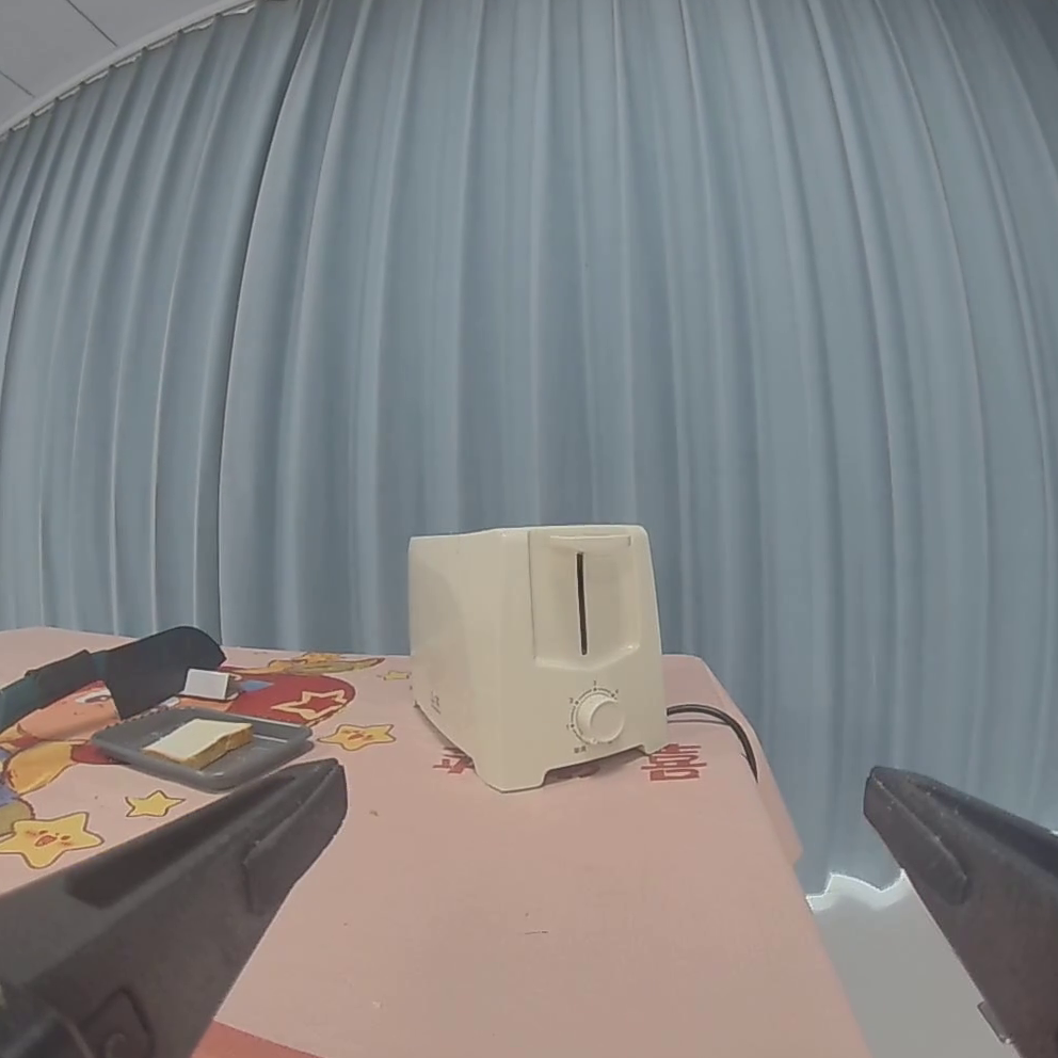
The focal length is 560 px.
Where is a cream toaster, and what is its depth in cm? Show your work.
Pixel: (535, 629)
Edges: (525, 528), (545, 777)
Span in the image = √((545 − 525)² + (777 − 528)²) = 250 px
Physical span ≈ 15.4 cm
Depth = focal length × physical span ÷ span in the image = 560 × 15.4 ÷ 250 = 34.5 cm
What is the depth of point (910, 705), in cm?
112.4
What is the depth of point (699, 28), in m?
1.25
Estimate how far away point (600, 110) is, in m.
1.26
